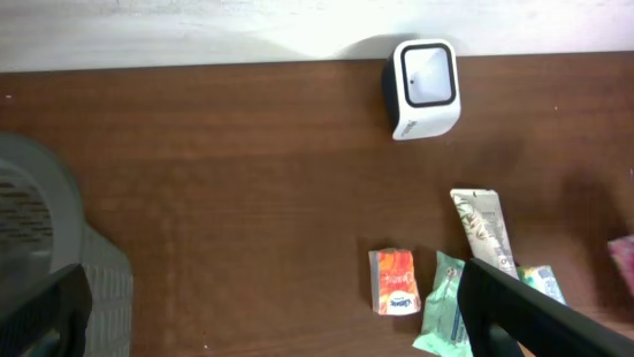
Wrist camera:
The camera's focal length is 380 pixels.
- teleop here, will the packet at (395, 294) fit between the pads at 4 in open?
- yes
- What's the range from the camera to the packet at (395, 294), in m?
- 0.46 m
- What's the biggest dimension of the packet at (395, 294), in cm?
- 8 cm
